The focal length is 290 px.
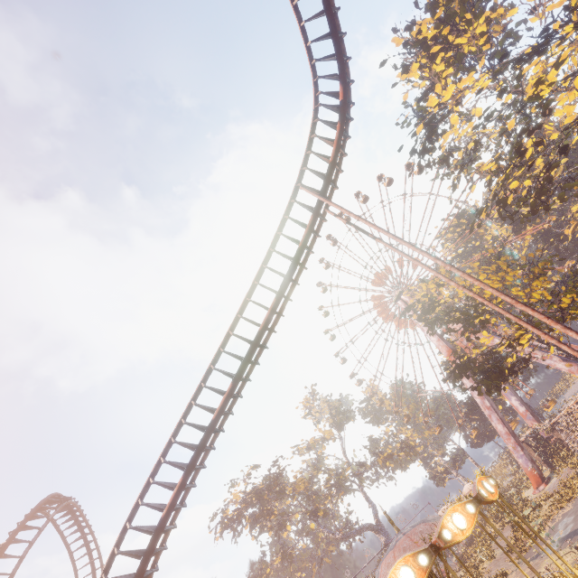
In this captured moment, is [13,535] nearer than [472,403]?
Yes

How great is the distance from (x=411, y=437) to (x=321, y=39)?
75.8 meters

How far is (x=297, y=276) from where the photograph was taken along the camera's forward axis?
50.2 feet

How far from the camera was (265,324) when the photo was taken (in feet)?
45.0

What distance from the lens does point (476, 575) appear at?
959 inches

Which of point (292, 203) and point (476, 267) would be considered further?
point (476, 267)

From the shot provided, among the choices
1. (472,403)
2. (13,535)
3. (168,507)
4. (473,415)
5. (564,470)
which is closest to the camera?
(168,507)

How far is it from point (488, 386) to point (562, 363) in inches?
554

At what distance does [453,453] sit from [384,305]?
4398 cm

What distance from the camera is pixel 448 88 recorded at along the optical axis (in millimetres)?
26125

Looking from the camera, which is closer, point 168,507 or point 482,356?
point 168,507

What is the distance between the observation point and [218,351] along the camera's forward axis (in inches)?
540

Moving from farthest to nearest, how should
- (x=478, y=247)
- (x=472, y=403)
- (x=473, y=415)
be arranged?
(x=478, y=247) → (x=473, y=415) → (x=472, y=403)

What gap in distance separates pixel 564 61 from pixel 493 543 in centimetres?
4175

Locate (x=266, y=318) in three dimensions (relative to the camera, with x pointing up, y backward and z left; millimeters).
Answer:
(-1396, -13750, 1053)

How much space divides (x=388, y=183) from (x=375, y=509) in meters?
58.3

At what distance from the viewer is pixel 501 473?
2227 inches

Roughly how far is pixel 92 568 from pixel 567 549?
39326 millimetres

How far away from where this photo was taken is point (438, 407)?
69562 mm

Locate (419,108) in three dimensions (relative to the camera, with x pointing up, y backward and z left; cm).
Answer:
(1773, -2844, -1284)

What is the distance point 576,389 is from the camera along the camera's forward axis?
5303 centimetres

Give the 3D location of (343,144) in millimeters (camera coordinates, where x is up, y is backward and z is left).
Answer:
(7817, -15586, -2947)

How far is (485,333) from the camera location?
26.0 metres
